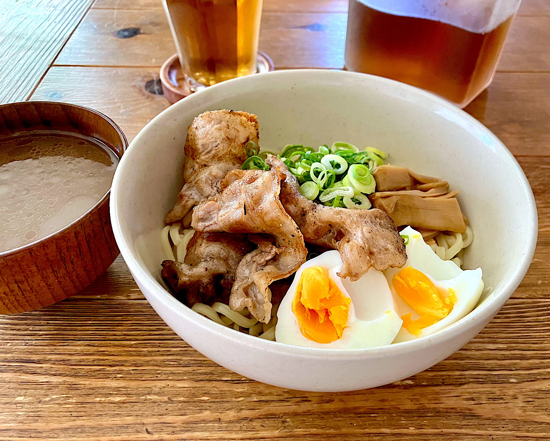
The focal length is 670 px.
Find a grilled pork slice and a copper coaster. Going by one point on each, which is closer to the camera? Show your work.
Grilled pork slice: at (253, 217), depth: about 30.7 cm
Copper coaster: at (180, 82), depth: about 47.3 cm
Compare the depths: 30.7 < 47.3
Answer: grilled pork slice
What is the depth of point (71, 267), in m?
0.304
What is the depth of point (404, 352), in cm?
25.3
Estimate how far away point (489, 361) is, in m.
0.315
